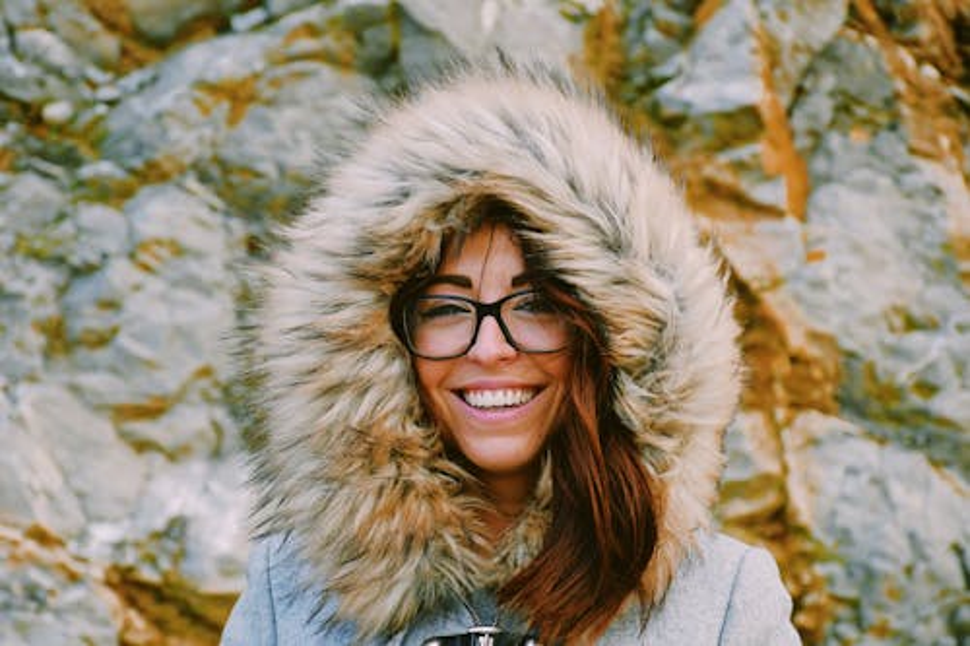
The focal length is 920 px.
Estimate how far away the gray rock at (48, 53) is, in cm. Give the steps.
Edge pixels: (16, 33), (82, 67)
True size ≈ 23.4 cm
Size in the image = sqrt((82 - 16)^2 + (67 - 33)^2) = 74 px
Distance = focal length * true size / size in the image = 920 * 23.4 / 74 = 290.9 cm
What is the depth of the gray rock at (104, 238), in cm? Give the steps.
Edge pixels: (97, 203), (97, 266)
True size ≈ 18.9 cm
Size in the image = 266 - 203 = 63 px
Distance = focal length * true size / size in the image = 920 * 18.9 / 63 = 276.0 cm
